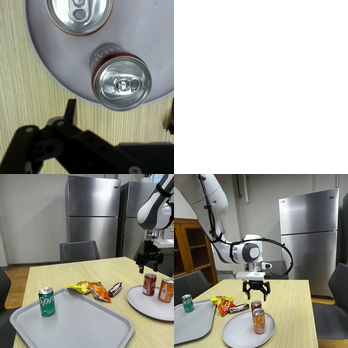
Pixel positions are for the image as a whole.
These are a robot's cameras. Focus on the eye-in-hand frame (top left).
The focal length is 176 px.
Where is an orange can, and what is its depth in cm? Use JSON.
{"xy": [80, 14], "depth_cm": 14.4}
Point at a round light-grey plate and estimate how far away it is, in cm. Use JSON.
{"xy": [164, 48], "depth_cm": 25.9}
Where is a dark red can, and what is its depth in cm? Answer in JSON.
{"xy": [122, 82], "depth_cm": 16.3}
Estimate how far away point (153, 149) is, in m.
0.090
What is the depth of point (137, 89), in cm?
16.5
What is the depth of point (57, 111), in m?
0.282
